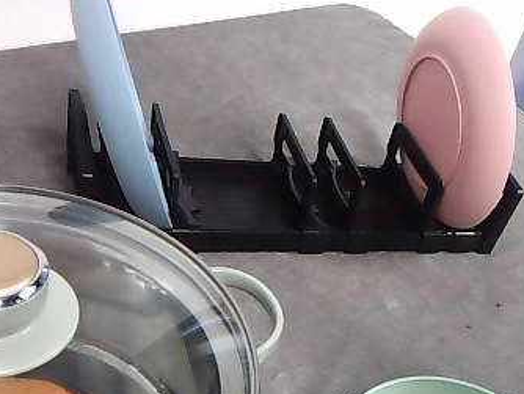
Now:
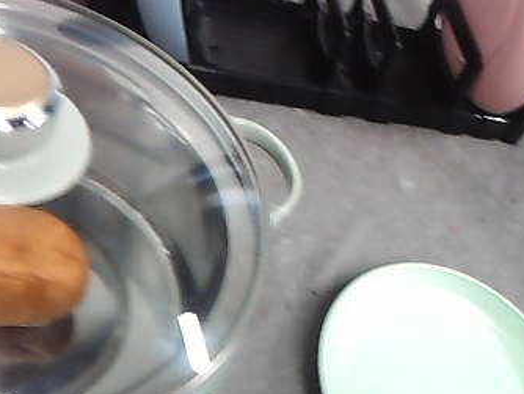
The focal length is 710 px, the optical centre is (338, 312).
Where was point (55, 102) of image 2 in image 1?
[44, 278]
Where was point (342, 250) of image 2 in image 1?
[338, 375]
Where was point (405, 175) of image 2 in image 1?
[389, 296]
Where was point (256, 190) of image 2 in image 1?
[242, 330]
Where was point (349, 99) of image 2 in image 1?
[325, 237]
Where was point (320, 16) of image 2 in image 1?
[290, 169]
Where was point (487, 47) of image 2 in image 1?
[445, 172]
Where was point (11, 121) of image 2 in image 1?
[5, 300]
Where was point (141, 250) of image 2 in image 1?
out of view
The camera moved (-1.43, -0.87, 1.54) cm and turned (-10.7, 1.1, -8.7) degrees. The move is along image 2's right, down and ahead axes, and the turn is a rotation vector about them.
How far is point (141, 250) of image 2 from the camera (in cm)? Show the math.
In image 1: out of view, so can't triangulate
Depth by eye ≈ 43.2 cm
